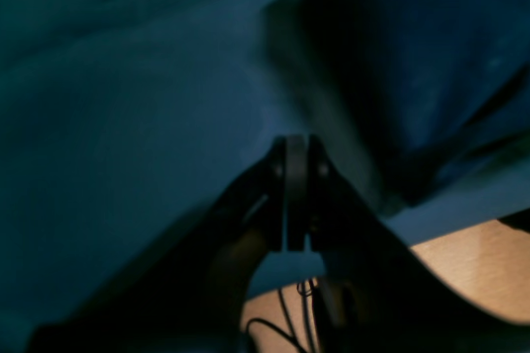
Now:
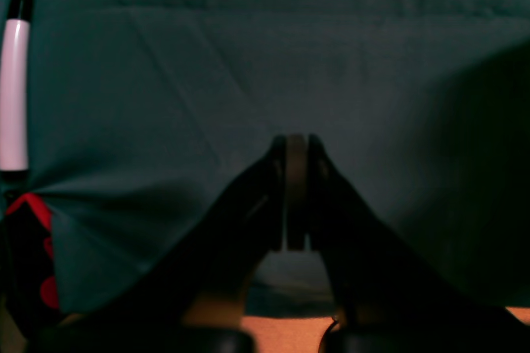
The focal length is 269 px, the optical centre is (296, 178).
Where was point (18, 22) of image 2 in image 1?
out of view
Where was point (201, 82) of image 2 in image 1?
out of view
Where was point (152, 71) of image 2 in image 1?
out of view
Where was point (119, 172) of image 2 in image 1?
out of view
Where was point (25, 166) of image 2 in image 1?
out of view
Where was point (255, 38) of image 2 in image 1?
out of view
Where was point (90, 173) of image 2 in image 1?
out of view
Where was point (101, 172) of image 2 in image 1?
out of view
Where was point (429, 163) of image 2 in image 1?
[95, 196]
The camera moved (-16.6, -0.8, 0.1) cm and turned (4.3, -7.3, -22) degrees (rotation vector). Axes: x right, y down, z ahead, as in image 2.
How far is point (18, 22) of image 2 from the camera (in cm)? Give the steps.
Match in image 1: out of view, so can't triangulate
Estimated depth ~ 16.4 cm
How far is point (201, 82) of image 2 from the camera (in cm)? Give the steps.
Match in image 1: out of view, so can't triangulate
Estimated depth ~ 16.7 cm
